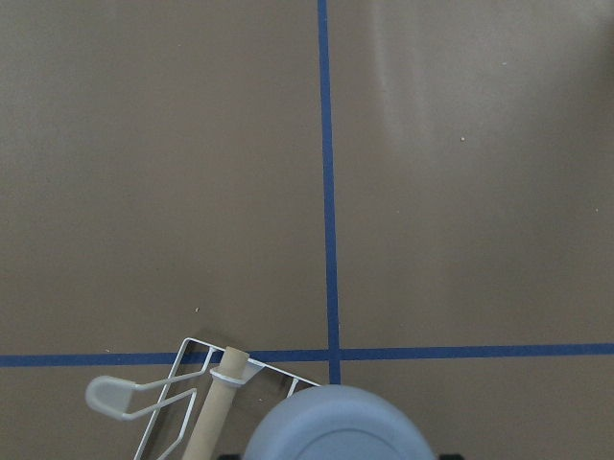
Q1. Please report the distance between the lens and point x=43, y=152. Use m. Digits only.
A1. 0.451

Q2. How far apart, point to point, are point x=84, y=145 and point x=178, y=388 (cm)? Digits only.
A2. 26.1

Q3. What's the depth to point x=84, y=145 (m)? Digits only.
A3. 0.454

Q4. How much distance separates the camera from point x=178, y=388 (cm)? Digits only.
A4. 39.5

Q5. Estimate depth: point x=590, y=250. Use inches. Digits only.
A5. 17.0

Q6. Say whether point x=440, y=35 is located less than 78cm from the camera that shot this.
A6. yes

